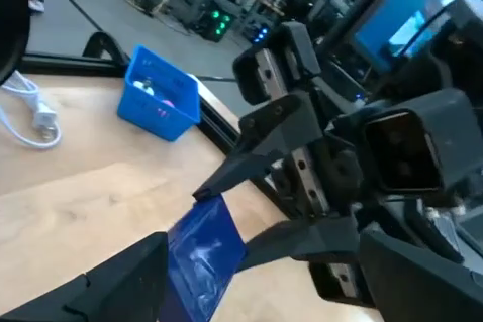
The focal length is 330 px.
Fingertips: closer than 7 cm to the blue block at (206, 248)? Yes.
